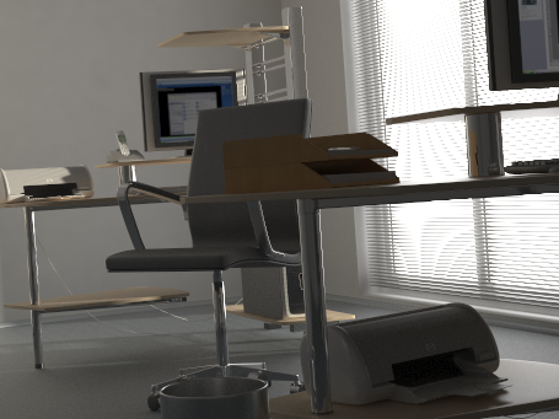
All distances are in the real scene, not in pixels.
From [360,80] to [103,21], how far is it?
162 centimetres

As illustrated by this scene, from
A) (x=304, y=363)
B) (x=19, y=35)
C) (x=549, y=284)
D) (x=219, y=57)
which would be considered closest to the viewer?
(x=304, y=363)

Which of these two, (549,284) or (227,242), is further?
(549,284)

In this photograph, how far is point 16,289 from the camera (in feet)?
21.1

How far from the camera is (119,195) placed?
12.5 feet

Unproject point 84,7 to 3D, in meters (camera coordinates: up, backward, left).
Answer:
(1.24, -6.60, 1.20)

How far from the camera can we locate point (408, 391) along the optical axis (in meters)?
2.25

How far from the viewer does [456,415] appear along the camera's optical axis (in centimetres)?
213

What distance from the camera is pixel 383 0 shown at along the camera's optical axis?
615cm

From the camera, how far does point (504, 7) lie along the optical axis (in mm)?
2622

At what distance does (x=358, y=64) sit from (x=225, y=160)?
412 centimetres

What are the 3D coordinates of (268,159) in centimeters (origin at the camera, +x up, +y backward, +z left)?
(11, -231, 2)

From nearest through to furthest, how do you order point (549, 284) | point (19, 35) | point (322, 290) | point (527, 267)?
point (322, 290) → point (549, 284) → point (527, 267) → point (19, 35)

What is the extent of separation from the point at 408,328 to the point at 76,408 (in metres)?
1.81

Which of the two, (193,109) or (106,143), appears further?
(106,143)

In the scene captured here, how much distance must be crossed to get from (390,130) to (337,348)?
421cm

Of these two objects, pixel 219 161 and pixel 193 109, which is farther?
pixel 193 109

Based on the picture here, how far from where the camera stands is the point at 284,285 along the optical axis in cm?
482

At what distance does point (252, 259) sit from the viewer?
358cm

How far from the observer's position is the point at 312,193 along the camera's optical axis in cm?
206

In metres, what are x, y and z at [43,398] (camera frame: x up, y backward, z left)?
(-0.71, -4.04, 0.88)

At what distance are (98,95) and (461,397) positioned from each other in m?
4.72

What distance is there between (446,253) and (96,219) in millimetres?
2140
